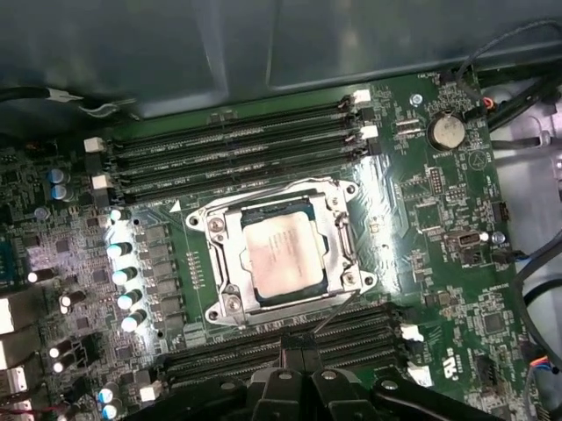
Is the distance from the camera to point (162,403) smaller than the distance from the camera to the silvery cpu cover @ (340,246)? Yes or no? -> yes
